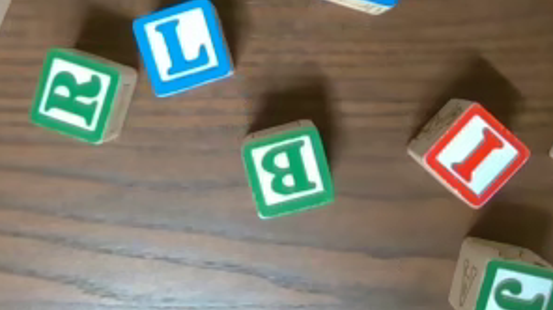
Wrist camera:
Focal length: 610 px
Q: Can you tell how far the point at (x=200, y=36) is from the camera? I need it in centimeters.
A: The point at (x=200, y=36) sits about 22.3 centimeters away.
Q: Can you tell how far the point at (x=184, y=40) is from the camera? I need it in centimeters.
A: The point at (x=184, y=40) sits about 22.3 centimeters away.
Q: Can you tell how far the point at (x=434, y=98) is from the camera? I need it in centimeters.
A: The point at (x=434, y=98) sits about 25.7 centimeters away.
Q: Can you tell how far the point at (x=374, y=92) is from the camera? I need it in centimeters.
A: The point at (x=374, y=92) sits about 25.7 centimeters away.
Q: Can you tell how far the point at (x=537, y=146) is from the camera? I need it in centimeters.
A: The point at (x=537, y=146) sits about 26.0 centimeters away.
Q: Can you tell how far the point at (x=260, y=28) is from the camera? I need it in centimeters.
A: The point at (x=260, y=28) sits about 25.3 centimeters away.
